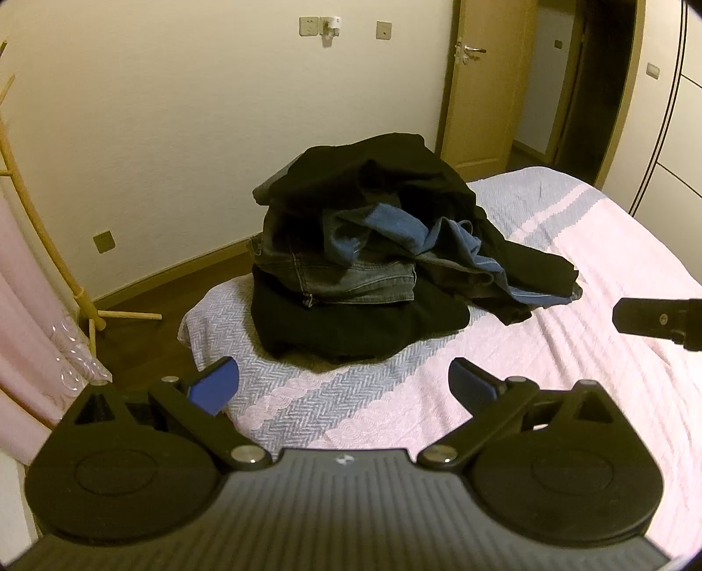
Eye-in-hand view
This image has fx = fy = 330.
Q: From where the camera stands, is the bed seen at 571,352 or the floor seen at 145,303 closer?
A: The bed
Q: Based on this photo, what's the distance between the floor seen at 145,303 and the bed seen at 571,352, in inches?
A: 64.2 inches
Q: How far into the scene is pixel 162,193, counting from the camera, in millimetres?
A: 1128 millimetres
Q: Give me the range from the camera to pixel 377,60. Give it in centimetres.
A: 122.6 centimetres
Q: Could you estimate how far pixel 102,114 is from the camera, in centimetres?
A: 76.7 centimetres
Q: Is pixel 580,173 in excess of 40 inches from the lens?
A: Yep
